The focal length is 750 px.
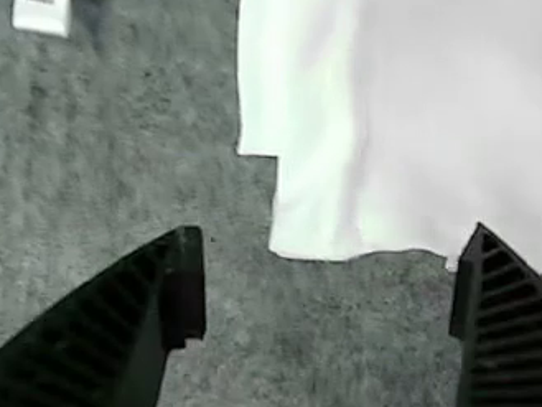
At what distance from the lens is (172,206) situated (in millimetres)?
192

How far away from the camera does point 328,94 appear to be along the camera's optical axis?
0.181 m

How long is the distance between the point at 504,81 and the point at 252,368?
10.3 centimetres

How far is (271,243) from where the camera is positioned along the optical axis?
0.199 meters

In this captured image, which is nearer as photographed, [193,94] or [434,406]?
[193,94]

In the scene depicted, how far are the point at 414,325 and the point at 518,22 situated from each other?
86mm

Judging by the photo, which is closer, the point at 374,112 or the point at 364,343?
the point at 374,112

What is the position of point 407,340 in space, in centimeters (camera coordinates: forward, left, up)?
(21.5, -3.8, -3.7)

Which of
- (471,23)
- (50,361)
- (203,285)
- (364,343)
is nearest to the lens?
(50,361)

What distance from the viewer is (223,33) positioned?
173 millimetres

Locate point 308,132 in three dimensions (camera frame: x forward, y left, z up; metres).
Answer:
(0.185, -0.009, 0.018)

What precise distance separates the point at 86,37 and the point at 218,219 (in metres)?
0.057

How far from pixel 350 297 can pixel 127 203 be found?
65mm

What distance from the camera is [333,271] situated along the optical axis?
0.668ft

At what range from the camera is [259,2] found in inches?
6.67

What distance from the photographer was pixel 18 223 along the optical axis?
19.2 centimetres

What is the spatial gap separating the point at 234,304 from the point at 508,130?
0.084 meters

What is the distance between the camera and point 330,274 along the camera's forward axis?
204 mm

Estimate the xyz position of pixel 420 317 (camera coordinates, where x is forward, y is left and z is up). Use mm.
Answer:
(212, -41, -31)

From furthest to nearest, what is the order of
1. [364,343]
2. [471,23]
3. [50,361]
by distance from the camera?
[364,343]
[471,23]
[50,361]

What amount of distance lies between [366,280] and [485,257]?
8.4 centimetres

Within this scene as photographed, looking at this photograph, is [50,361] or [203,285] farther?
[203,285]

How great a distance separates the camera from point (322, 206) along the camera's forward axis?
19.5 centimetres
